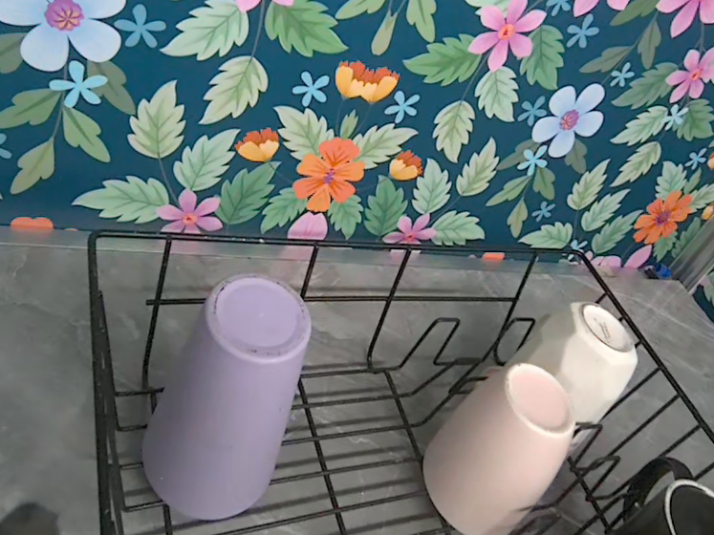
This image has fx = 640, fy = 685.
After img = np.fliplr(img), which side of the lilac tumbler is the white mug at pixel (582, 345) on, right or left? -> left
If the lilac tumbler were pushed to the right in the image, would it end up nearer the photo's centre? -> yes
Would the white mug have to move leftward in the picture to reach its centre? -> yes
